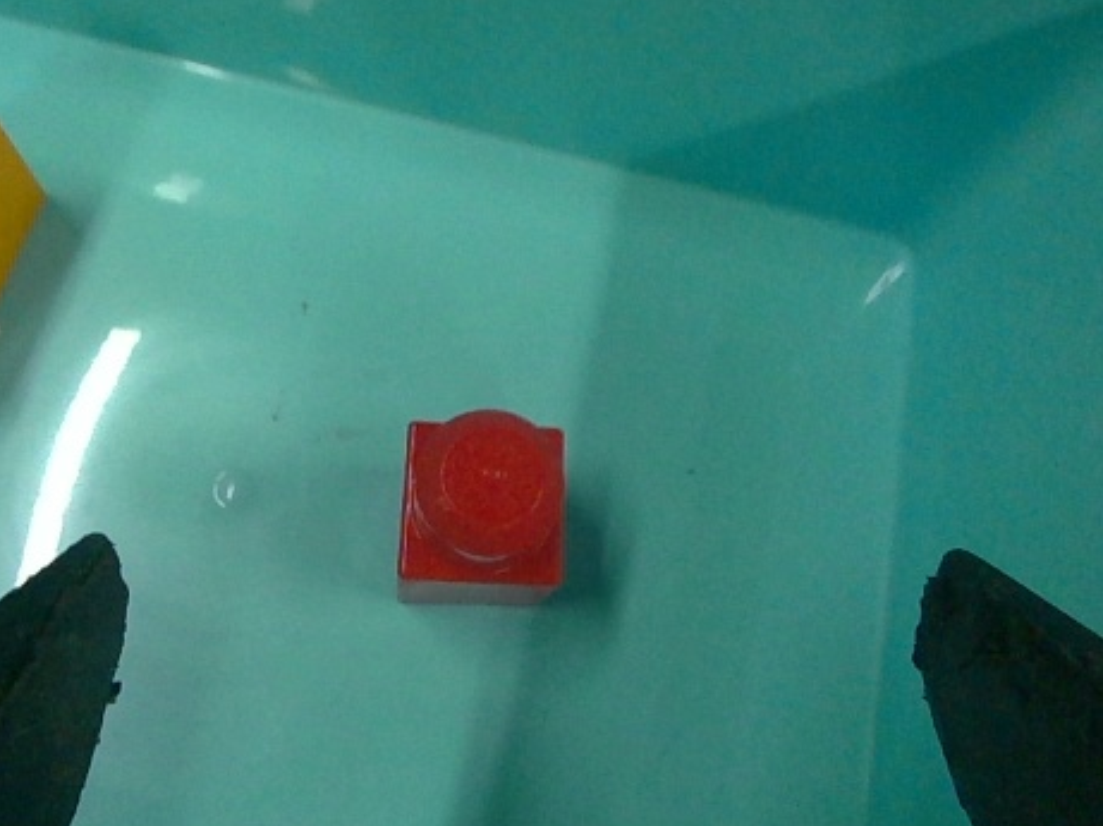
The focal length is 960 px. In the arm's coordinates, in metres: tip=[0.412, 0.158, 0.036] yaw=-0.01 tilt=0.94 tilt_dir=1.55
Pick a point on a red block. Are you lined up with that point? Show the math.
Red block: at (482, 511)
Going straight down, the gripper lands at: (468, 680)
Gap right in the image ~ 0.000 m
Gap up in the image ~ 0.022 m
Image right, in the arm's axes = (cos(yaw), sin(yaw)) = (cos(-0.01), sin(-0.01)) = (1.000, -0.010)
Image up, in the arm's axes = (-sin(yaw), cos(yaw)) = (0.010, 1.000)
Move = gap right * image right + gap up * image up = 0.000 * (1.000, -0.010) + 0.022 * (0.010, 1.000) = (0.000, 0.022) m
Goal = tip + move = (0.412, 0.158) + (0.000, 0.022) = (0.412, 0.180) m
Length of the move = sqrt(0.000**2 + 0.022**2) = 0.022 m
Lined up (within 0.02 m)? 0.022 >= 0.02, so no
